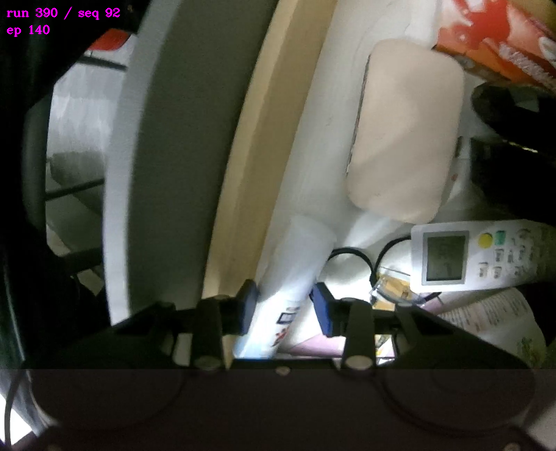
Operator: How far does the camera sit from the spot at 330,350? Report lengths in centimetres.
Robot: 20.2
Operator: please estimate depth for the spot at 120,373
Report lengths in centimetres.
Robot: 4.2
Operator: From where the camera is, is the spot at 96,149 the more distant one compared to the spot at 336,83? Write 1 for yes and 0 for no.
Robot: 1
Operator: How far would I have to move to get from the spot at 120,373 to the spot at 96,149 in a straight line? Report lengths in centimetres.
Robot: 130.3
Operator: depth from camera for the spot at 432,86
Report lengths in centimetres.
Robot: 13.9
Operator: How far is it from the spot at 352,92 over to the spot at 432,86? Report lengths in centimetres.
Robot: 5.9
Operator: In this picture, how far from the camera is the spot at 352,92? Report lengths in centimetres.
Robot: 16.0
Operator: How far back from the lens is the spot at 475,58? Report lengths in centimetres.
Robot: 10.4
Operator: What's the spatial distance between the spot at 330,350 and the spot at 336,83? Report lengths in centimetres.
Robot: 21.2
